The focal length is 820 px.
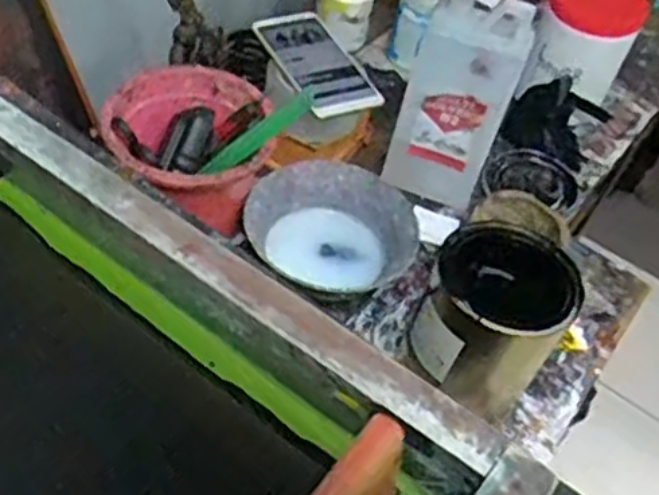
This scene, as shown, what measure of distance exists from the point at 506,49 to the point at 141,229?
40.6 centimetres

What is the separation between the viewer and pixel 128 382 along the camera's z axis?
49.5 cm

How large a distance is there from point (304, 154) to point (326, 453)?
43.0 centimetres

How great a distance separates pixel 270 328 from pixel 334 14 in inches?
25.82

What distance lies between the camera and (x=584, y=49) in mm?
933

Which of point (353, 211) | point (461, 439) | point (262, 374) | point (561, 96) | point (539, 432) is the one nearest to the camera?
point (461, 439)

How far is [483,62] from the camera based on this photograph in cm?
76.1

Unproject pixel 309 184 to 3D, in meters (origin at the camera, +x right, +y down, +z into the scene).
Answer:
(-0.019, -0.060, 0.790)

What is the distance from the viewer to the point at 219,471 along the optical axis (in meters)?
0.473

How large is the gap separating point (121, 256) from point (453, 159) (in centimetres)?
40.6

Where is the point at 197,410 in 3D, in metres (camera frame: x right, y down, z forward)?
(-0.080, 0.099, 0.490)

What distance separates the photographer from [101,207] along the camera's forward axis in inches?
20.68

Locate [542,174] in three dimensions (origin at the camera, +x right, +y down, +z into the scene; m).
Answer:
(0.232, -0.080, 0.932)

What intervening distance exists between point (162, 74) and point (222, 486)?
42.7 cm

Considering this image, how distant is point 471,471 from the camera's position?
44.8 centimetres

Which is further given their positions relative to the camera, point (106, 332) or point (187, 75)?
point (187, 75)

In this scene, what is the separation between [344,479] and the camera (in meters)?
0.388

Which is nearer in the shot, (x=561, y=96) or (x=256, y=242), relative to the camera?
(x=256, y=242)

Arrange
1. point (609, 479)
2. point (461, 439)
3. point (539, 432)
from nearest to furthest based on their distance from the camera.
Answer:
point (461, 439)
point (539, 432)
point (609, 479)

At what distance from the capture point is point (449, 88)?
0.785 meters

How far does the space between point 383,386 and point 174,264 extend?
15.1cm

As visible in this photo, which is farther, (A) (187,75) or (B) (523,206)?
(B) (523,206)

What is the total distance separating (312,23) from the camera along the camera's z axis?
864 millimetres
